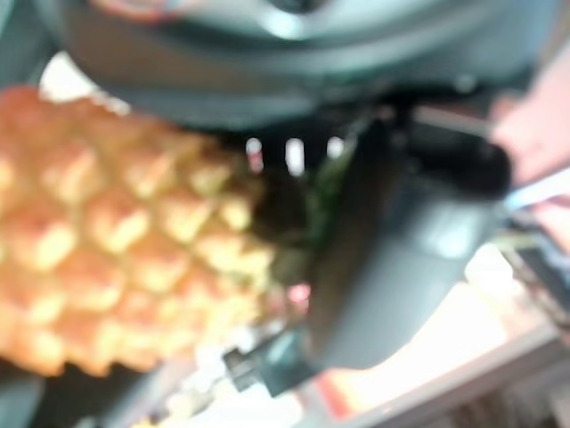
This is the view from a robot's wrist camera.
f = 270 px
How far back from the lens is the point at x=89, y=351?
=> 7.6 cm
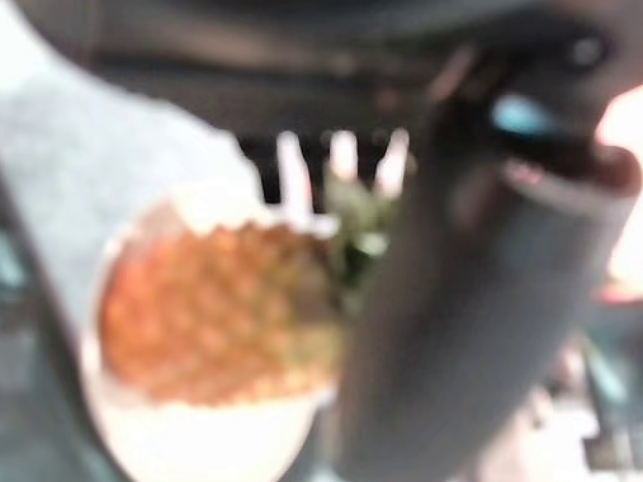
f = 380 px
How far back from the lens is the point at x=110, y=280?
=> 17.6 cm
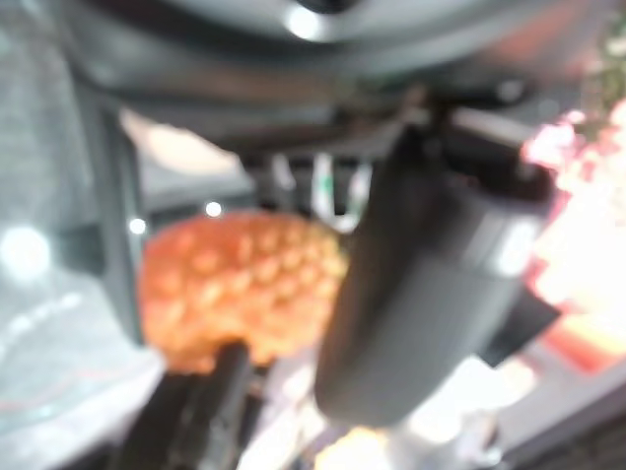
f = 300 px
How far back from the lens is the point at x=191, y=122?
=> 6.5 cm
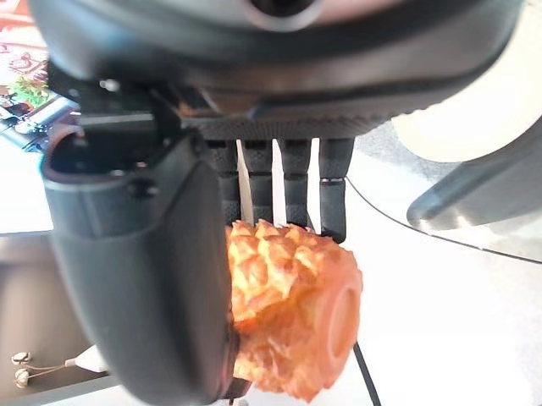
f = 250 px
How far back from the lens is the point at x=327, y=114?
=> 6.0 cm
